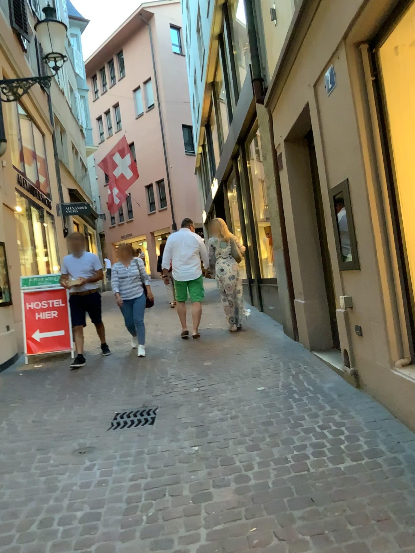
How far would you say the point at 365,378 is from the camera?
11.1 feet

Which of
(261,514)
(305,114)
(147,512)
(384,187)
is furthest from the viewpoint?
(305,114)

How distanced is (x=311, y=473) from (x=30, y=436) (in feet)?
7.12

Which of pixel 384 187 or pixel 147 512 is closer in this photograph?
pixel 147 512

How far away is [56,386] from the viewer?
16.0 feet

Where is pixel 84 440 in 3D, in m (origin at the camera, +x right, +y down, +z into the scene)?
(-0.88, 1.22, 3.32)

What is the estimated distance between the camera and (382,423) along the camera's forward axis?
9.54ft

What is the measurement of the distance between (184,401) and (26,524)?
178cm

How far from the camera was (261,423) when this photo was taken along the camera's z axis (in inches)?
126

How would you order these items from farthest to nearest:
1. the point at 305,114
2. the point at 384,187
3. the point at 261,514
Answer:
the point at 305,114 → the point at 384,187 → the point at 261,514

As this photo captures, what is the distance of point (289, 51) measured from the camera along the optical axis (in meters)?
4.11

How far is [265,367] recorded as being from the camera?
4.60 metres

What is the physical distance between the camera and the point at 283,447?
279 centimetres

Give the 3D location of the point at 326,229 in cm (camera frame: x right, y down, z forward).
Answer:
(98, -34, 379)

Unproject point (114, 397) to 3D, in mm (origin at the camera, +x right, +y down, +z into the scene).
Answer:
(-861, 1189, 4316)

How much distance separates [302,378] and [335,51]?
8.54ft

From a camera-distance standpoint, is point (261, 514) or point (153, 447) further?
point (153, 447)

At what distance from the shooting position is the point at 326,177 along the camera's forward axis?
141 inches

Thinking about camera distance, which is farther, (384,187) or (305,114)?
(305,114)

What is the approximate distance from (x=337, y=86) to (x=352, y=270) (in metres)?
1.31

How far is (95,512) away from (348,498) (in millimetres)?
1269

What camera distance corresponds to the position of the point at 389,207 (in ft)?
9.50

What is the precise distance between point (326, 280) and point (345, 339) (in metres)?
1.01
